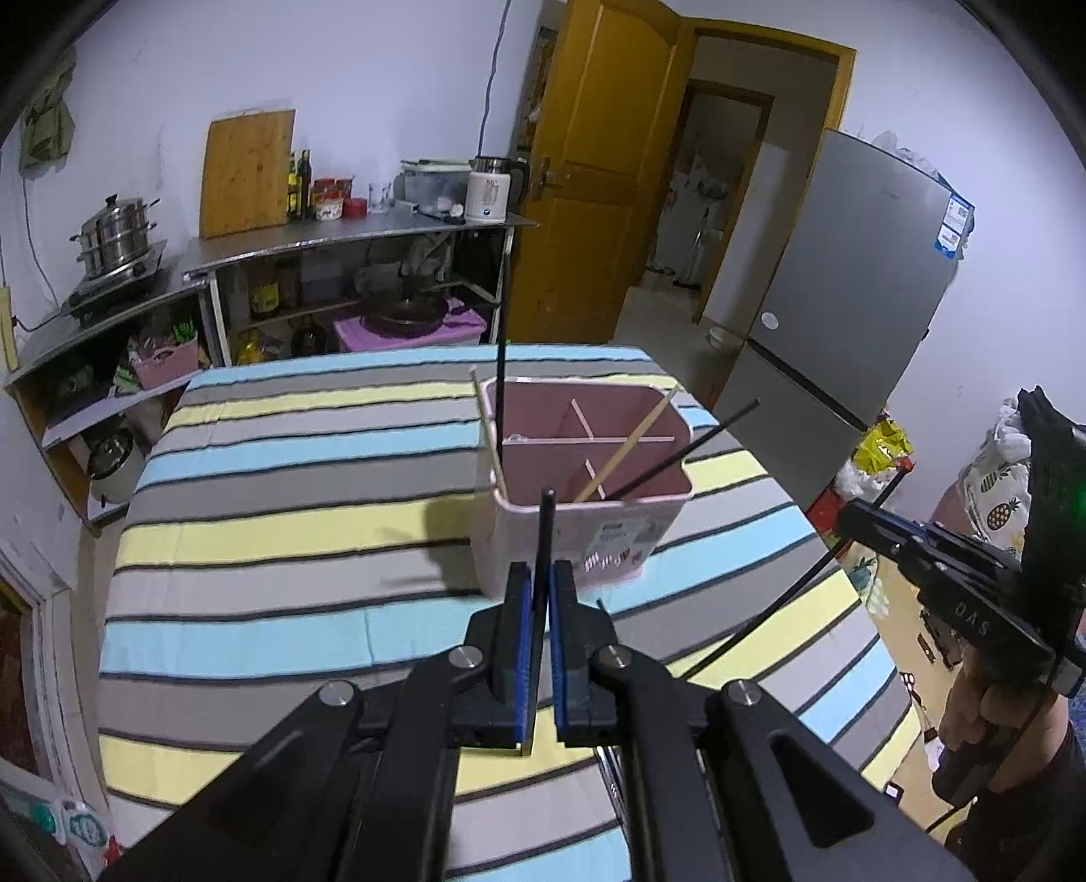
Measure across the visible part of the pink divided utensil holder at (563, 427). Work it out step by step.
Physical size ≈ 16.6 cm
Opposite edges: (579, 589), (585, 380)
Size in pixels = √((585 − 579)² + (589 − 380)²) = 209 px
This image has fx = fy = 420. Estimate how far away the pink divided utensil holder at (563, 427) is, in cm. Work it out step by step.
Distance = focal length × physical size / size in pixels = 420 × 16.6 / 209 = 33.4 cm
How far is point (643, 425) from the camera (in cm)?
26.7
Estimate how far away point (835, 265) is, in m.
0.834
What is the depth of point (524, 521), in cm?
25.5
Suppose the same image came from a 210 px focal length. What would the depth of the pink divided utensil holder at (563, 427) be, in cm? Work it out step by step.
Distance = focal length × physical size / size in pixels = 210 × 16.6 / 209 = 16.7 cm
